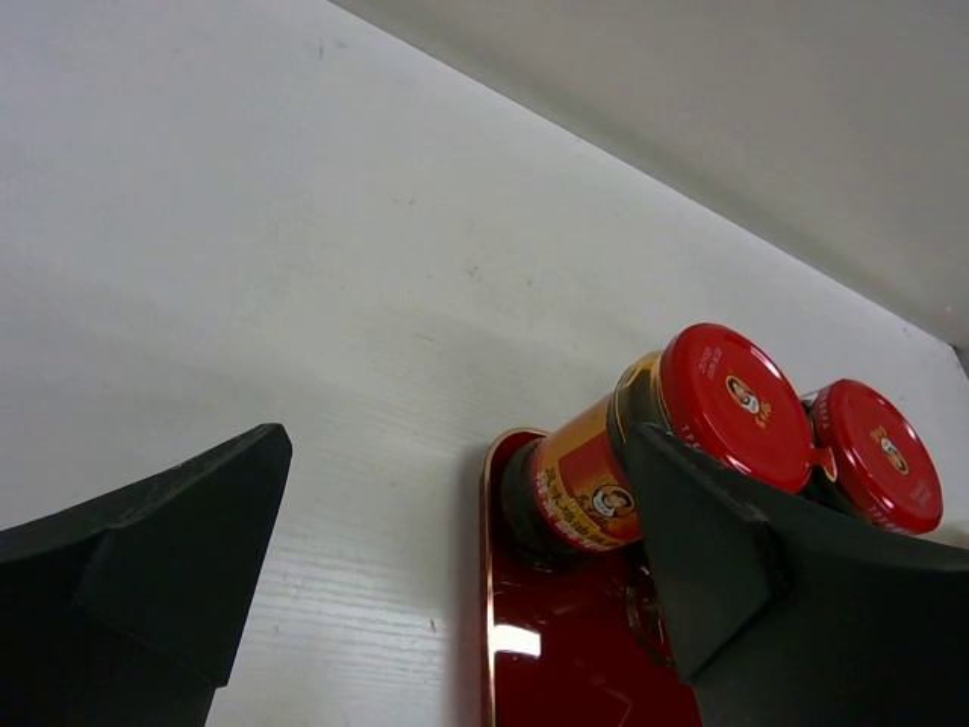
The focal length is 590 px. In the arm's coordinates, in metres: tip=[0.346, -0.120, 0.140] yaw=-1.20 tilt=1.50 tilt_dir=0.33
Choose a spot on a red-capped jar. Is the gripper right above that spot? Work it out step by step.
Red-capped jar: at (886, 485)
Going straight down, the gripper lands at: (309, 568)
Error right in the image ~ 0.177 m
Error up in the image ~ 0.018 m
Image right, in the arm's axes = (cos(yaw), sin(yaw)) = (cos(-1.20), sin(-1.20)) = (0.362, -0.932)
Image up, in the arm's axes = (-sin(yaw), cos(yaw)) = (0.932, 0.362)
Move = error right * image right + error up * image up = 0.177 * (0.362, -0.932) + 0.018 * (0.932, 0.362) = (0.081, -0.158) m
New position = tip + move = (0.346, -0.120) + (0.081, -0.158) = (0.427, -0.278) m
Length of the move = sqrt(0.081**2 + (-0.158)**2) = 0.178 m
Lined up (within 0.02 m)? 0.178 >= 0.02, so no
